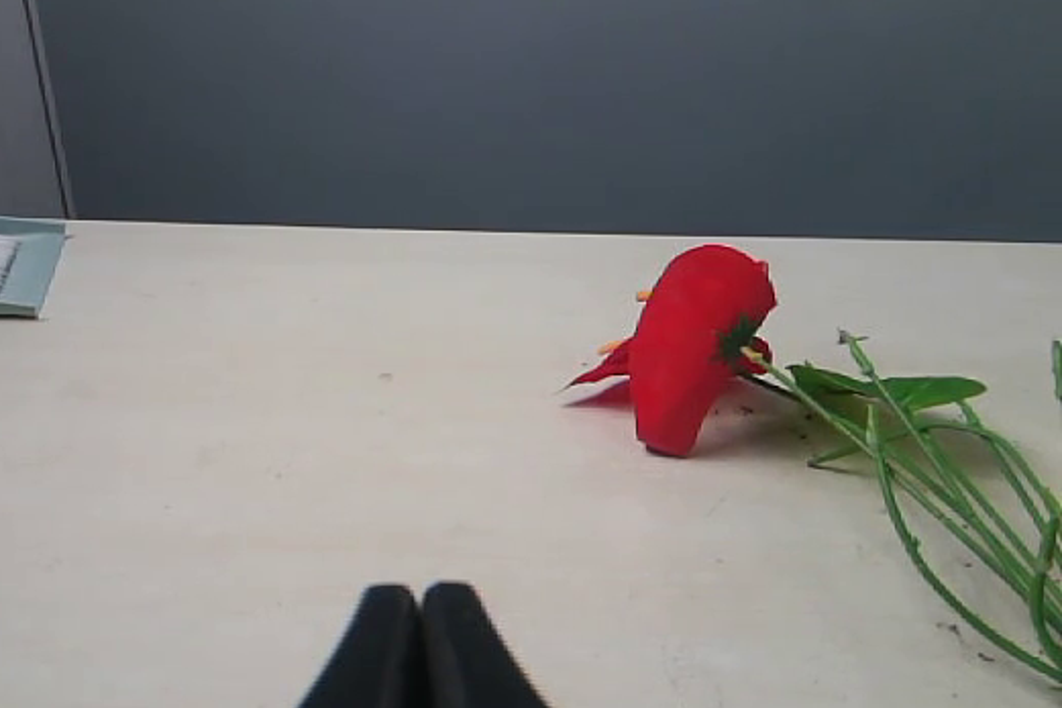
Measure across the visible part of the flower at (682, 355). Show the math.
Actual size ≈ 8.5 cm
Opposite edges: (634, 411), (763, 262)
Size in pixels = √((763 - 634)² + (411 - 262)²) = 197 px
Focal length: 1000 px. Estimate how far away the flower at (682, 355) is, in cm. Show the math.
Depth = focal length · actual size / size in pixels = 1000 · 8.5 / 197 = 43.1 cm
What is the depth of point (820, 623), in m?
0.366
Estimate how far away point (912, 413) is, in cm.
43.5
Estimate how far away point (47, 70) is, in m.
0.883
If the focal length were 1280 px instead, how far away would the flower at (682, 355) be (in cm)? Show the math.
Depth = focal length · actual size / size in pixels = 1280 · 8.5 / 197 = 55.2 cm
